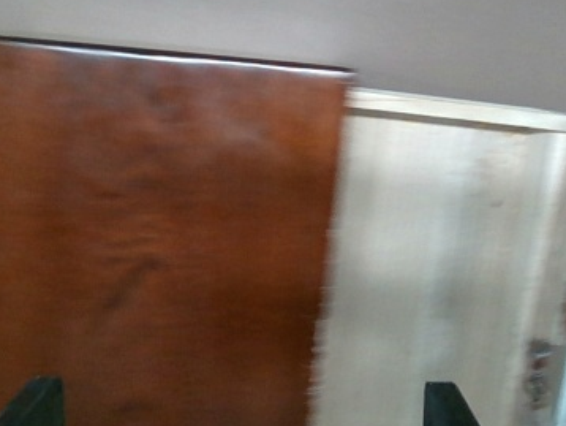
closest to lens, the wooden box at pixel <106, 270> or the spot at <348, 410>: the wooden box at pixel <106, 270>
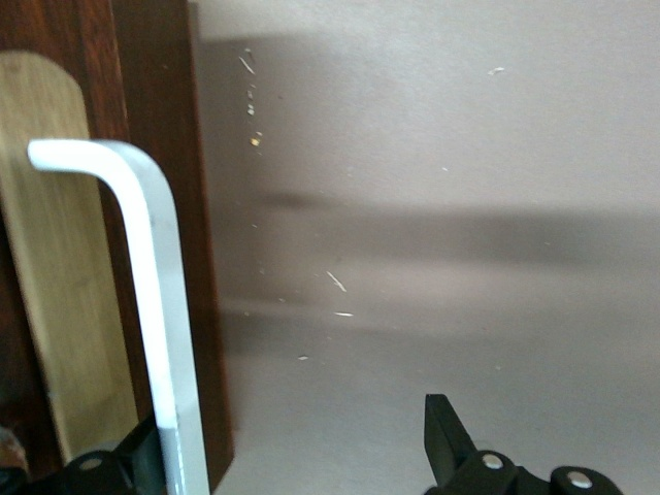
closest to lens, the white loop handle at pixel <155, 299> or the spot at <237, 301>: the white loop handle at pixel <155, 299>
